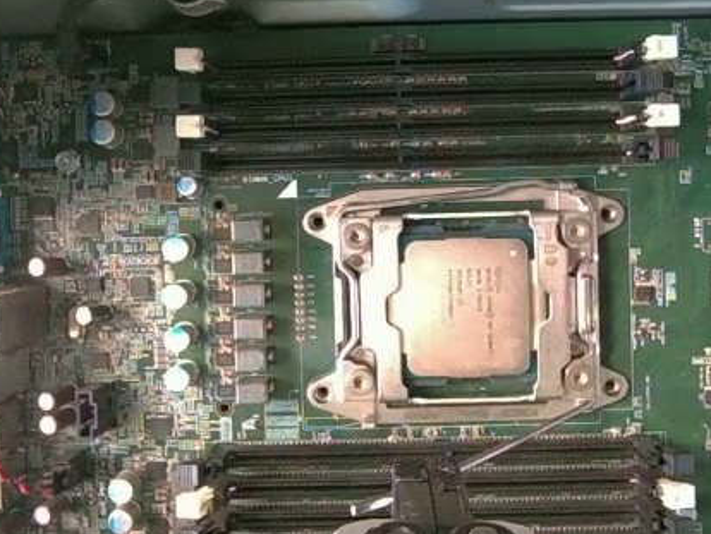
The camera is separated from the cpu cover @ 354,296 by 21.6 cm.
From where the picture was taken, the thin metal locking lever @ 524,436 is about 21.9 cm away.
As far as I can tell, pixel 636,48 is 20.0 cm from the camera.
The cpu cover @ 354,296 and the thin metal locking lever @ 524,436 are 7.1 cm apart.
The z-distance from the camera to pixel 564,335 is 21.1 cm.
Pixel 261,122 and pixel 126,436 sit about 11.2 cm from each other.
The depth at pixel 164,311 is 22.6 cm.
